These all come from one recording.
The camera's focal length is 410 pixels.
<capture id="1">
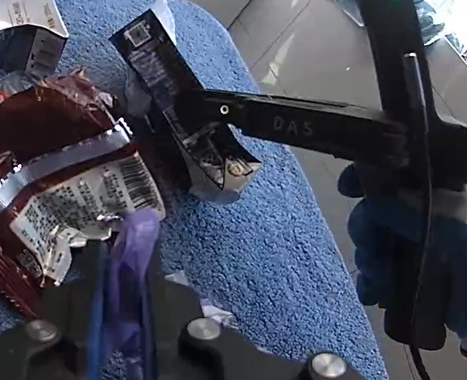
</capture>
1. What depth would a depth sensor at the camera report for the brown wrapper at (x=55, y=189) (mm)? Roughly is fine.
Roughly 183 mm.
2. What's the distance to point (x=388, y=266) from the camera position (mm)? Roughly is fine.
Roughly 215 mm.
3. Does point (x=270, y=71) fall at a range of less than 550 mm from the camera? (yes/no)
No.
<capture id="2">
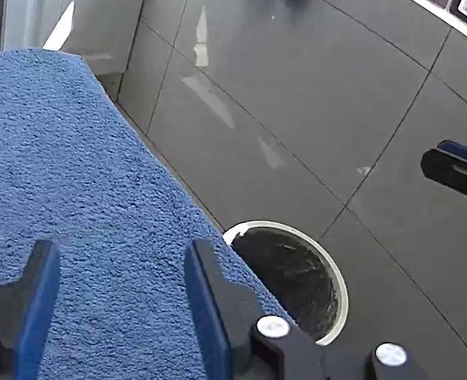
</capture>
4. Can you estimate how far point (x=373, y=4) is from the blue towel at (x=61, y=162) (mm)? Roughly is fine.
Roughly 573 mm.
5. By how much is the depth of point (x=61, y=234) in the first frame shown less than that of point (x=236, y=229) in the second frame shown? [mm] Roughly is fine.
498 mm.
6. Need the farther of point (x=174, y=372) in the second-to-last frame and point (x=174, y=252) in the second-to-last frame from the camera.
Point (x=174, y=252) in the second-to-last frame.
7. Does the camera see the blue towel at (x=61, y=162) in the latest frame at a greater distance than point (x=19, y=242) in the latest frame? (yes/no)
Yes.
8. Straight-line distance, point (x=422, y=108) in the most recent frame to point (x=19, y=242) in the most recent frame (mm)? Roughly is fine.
Roughly 621 mm.
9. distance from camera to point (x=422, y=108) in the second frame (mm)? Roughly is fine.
Roughly 626 mm.
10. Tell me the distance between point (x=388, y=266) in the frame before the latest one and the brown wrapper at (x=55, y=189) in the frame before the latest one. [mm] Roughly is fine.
Roughly 182 mm.
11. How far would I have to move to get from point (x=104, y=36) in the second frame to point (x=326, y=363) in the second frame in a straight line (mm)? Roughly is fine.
Roughly 1142 mm.
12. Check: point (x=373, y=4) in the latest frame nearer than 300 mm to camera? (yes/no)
No.
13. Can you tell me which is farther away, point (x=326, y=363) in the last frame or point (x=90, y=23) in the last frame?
Point (x=90, y=23) in the last frame.
